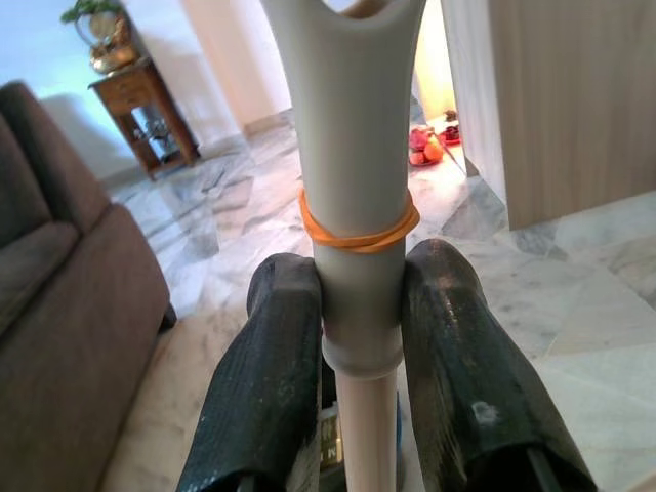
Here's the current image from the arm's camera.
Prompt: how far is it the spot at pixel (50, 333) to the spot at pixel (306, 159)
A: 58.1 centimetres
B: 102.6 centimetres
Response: B: 102.6 centimetres

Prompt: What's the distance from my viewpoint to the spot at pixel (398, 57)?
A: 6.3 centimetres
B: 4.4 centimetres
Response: A: 6.3 centimetres

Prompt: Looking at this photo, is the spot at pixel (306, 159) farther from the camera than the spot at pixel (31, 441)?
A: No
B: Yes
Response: A: No

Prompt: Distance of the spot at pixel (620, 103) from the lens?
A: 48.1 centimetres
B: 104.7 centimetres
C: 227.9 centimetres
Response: B: 104.7 centimetres

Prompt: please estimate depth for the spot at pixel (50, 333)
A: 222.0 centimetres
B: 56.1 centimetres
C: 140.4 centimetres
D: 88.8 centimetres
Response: D: 88.8 centimetres

